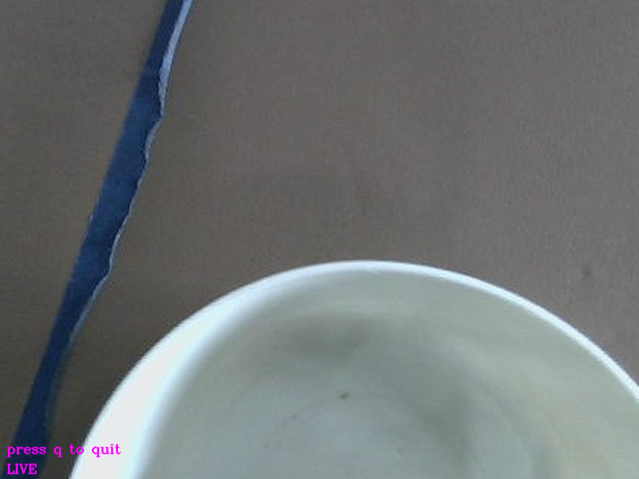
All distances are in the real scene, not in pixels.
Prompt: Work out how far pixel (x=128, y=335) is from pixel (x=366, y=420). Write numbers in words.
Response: six centimetres

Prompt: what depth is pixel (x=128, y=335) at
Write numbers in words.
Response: nineteen centimetres

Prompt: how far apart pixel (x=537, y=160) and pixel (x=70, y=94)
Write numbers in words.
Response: thirteen centimetres

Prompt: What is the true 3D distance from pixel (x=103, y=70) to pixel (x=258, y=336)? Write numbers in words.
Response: nine centimetres

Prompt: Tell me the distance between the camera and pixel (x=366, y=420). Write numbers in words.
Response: eighteen centimetres

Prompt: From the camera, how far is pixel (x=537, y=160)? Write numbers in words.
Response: nineteen centimetres

